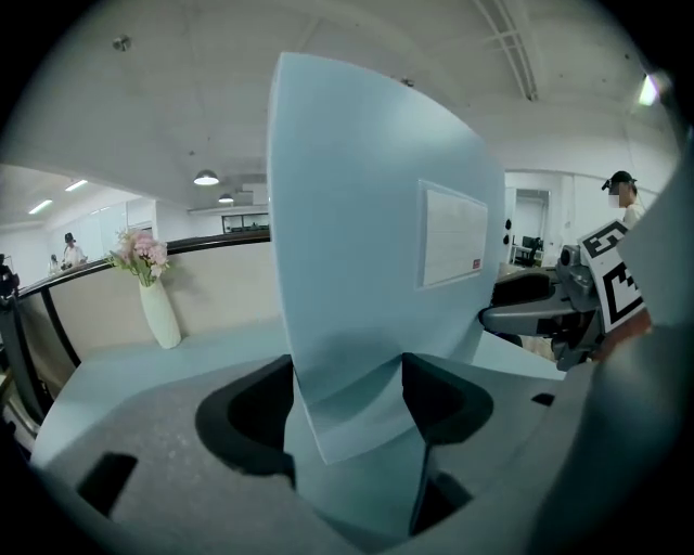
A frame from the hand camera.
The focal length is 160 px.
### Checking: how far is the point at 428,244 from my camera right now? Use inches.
Somewhere near 3.2 in.

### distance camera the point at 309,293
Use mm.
61 mm.

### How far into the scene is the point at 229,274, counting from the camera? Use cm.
Around 39.2 cm.

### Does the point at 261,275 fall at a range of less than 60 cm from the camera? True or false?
True.

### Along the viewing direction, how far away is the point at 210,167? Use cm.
I'd estimate 330.5 cm.

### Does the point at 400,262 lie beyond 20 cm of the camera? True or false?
False.

